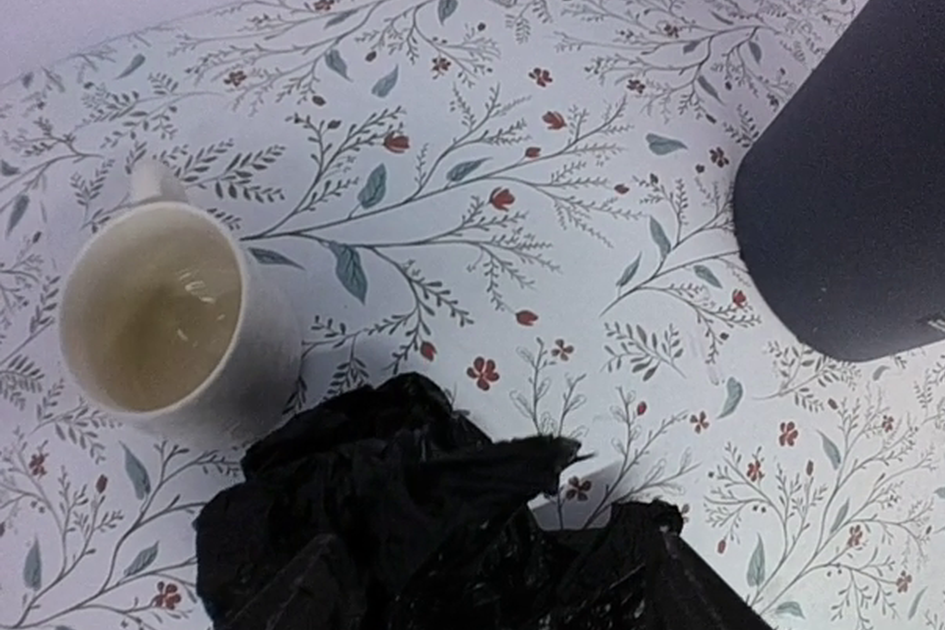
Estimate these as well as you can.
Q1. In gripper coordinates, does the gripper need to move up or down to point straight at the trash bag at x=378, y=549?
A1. It's down in the gripper's frame.

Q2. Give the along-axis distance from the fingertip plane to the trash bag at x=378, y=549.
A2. 22 mm in the pointing direction.

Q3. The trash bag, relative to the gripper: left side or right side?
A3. Pretty sure it's left.

